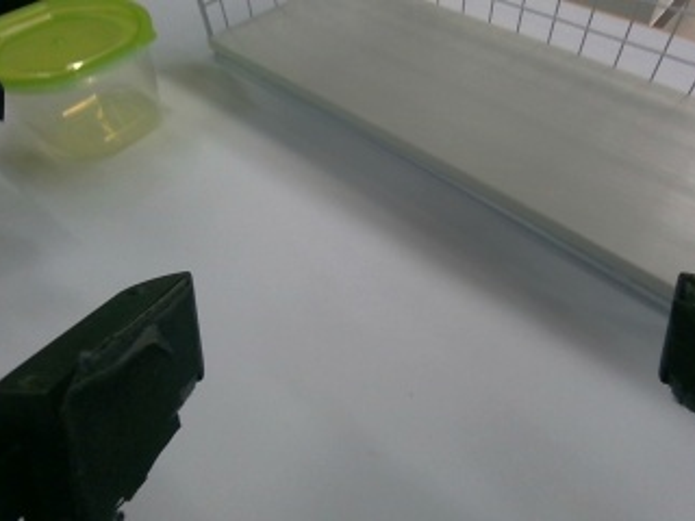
[request] I'm checking: point x=461, y=83 further than 48cm from the camera? Yes or no?
[reply] No
[request] I'm checking: the round container near x=64, y=72 further than 10cm from the camera? Yes or no?
[reply] Yes
[request] I'm checking: point x=157, y=387 further than 4.5cm from the camera? Yes or no?
[reply] Yes
[request] I'm checking: point x=504, y=341 further than 11cm from the camera? Yes or no?
[reply] Yes
[request] I'm checking: point x=157, y=61 further than 20cm from the camera? Yes or no?
[reply] Yes
[request] I'm checking: point x=576, y=244 further than 40cm from the camera? Yes or no?
[reply] No
[request] Which one is farther, camera-wise: point x=554, y=452 or point x=168, y=124?
[reply] Point x=168, y=124
